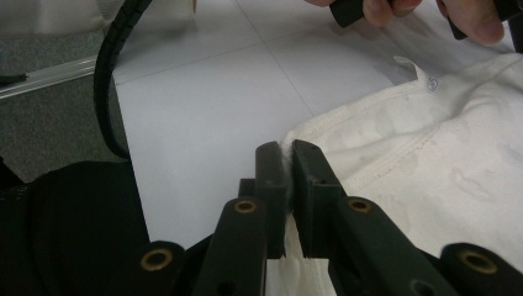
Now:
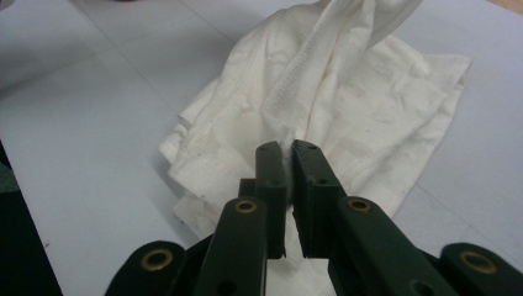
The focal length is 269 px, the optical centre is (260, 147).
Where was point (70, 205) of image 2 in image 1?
hidden
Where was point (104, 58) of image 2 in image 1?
[250, 58]
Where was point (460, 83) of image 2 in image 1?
out of view
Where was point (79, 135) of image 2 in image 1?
[218, 167]
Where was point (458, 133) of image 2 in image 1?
out of view
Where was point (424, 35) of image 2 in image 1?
out of view
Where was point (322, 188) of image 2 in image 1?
on the gripper
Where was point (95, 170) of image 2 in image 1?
hidden
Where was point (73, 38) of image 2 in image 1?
[214, 23]
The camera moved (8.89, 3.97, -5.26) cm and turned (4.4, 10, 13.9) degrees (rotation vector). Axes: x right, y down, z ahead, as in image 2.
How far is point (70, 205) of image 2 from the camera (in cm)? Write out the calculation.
In image 1: hidden, so can't triangulate
Estimated depth ≈ 16.6 cm
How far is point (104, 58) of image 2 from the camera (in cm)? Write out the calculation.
In image 1: (250, 58)
Lens distortion: small
With the camera's turn undone = (250, 58) rotated by (-4.4, -10, -13.9) degrees = (184, 89)
Shift in x = 184 - 104 = 80 px
Pixels from centre = 184 - 260 = -76 px
Depth = (focal length × move right - pixels from centre × move ahead) / shift = (269 × 8.89 - (-76) × (-5.26)) / 80 = (2391.41 - 399.76) / 80 = 1991.65 / 80 = 24.9 cm
